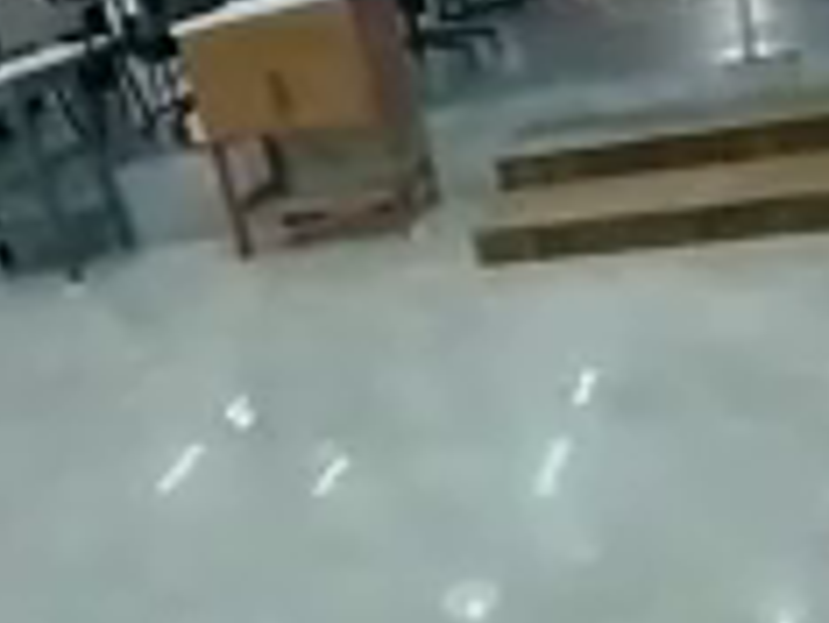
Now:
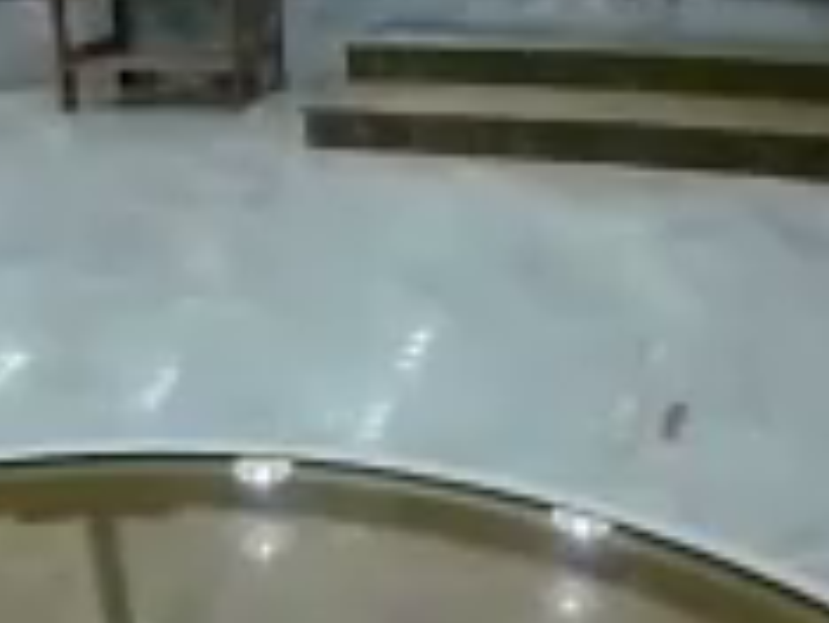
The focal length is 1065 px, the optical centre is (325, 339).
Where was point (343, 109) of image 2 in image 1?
[507, 226]
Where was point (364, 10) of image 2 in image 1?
[502, 117]
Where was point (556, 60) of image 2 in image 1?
[694, 141]
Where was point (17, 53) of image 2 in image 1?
[185, 207]
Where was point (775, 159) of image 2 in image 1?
out of view
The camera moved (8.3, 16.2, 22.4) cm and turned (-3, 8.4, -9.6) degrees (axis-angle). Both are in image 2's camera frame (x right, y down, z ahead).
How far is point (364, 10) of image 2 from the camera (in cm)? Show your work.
In image 1: (502, 117)
Lens distortion: too large to triangulate
Estimated depth: about 302.3 cm
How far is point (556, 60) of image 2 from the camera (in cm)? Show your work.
In image 1: (694, 141)
Lens distortion: too large to triangulate
Estimated depth: about 257.1 cm
